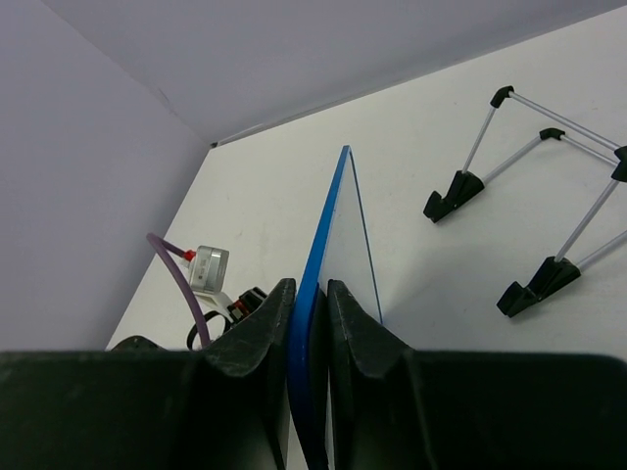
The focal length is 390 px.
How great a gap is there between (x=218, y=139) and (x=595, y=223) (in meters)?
0.894

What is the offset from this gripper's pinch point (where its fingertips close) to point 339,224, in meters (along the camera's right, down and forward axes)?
(0.017, -0.023, 0.051)

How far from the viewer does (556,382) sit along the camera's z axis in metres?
0.031

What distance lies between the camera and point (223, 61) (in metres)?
0.796

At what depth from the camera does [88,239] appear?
0.814 metres

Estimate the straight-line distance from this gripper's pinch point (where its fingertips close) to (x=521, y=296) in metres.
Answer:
0.260

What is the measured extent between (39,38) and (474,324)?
0.936 meters

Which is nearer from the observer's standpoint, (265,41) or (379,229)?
(379,229)

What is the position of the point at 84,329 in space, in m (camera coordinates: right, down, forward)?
(-0.473, 0.200, 0.798)

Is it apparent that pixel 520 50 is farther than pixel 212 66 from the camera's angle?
No

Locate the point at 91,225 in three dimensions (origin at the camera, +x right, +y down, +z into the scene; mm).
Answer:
(-472, -17, 821)

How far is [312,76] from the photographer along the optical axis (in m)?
0.773

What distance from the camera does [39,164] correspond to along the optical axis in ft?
2.467

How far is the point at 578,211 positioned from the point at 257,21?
23.70 inches

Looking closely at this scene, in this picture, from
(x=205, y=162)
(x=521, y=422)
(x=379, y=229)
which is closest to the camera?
(x=521, y=422)

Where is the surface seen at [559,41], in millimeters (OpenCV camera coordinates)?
(328, -254, 503)

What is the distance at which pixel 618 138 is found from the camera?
1.263ft

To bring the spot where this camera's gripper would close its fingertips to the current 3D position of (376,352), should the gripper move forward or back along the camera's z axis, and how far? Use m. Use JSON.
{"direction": "back", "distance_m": 0.072}

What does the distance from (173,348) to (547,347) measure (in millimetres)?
539

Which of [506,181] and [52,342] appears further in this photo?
[52,342]

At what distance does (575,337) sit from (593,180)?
0.535 feet

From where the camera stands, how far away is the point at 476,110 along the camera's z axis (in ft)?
1.725

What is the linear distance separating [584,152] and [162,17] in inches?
29.29

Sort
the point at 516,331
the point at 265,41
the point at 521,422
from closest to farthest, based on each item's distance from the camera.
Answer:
the point at 521,422, the point at 516,331, the point at 265,41

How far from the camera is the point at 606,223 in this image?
34.8 cm

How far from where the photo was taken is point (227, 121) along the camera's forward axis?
968 mm

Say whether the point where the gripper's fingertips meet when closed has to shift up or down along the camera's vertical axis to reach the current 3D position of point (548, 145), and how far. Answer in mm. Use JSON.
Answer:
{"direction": "up", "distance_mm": 118}
